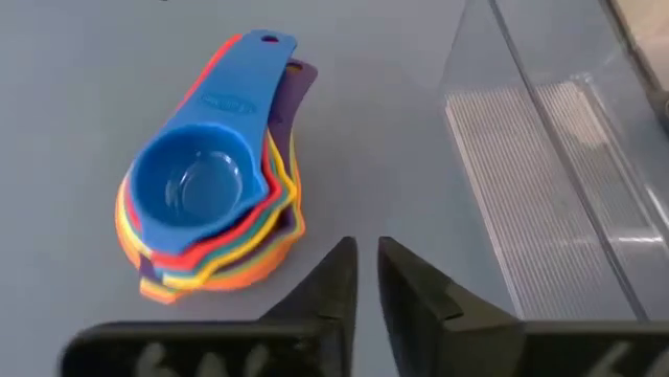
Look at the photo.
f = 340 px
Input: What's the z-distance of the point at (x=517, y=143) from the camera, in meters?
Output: Looks like 0.253 meters.
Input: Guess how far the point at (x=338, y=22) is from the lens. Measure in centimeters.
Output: Approximately 29.1 centimeters.
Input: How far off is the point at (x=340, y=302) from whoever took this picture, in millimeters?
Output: Approximately 64 millimeters.
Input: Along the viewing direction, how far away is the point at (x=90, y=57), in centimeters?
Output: Its depth is about 26.0 centimeters.
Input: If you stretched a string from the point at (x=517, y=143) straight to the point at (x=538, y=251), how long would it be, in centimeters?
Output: 8.2 centimeters or so.
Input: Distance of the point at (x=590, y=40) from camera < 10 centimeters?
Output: No.
